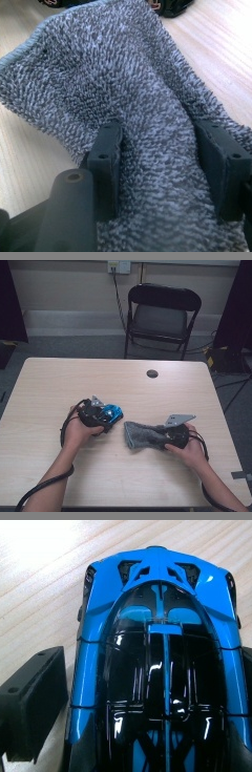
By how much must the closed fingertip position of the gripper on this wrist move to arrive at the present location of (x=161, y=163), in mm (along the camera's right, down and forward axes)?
(-2, 8, -26)

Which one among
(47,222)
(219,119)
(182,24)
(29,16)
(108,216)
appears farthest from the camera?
(29,16)

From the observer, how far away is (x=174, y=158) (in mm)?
86

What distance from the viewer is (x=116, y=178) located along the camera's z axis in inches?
2.97

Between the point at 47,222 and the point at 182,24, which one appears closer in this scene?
the point at 47,222

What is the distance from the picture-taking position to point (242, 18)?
0.17 m

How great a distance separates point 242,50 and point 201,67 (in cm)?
3.5

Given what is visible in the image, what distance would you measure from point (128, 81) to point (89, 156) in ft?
0.15

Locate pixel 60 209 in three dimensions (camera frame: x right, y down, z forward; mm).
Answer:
(-16, 20, 56)

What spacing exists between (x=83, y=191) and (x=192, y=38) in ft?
0.48

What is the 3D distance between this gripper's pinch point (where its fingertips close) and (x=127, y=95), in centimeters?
2.6

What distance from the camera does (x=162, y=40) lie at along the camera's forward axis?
0.433 ft

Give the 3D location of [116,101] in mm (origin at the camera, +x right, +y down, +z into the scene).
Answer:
(-4, -11, 106)

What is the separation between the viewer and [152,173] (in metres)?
0.08

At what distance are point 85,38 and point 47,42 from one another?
0.062 feet

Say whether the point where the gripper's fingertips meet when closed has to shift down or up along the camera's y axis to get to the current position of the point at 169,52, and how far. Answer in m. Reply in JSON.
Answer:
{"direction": "up", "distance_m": 0.048}

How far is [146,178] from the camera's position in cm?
8.4

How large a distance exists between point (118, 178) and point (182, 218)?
0.03m

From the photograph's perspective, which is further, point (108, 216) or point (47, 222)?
point (108, 216)

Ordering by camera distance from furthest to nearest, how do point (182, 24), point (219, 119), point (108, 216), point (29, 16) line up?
point (29, 16) > point (182, 24) > point (219, 119) > point (108, 216)

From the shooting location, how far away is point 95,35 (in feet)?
0.38

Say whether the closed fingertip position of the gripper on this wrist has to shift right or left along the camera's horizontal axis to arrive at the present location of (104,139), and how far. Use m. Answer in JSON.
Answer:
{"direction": "left", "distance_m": 0.023}

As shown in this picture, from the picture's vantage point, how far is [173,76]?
0.13 m

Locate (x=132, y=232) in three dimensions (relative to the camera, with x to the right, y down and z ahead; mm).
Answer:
(2, 36, 77)

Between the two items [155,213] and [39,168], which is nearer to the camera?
[155,213]

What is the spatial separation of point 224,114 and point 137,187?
5.8 cm

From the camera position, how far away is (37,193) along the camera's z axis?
11.4 centimetres
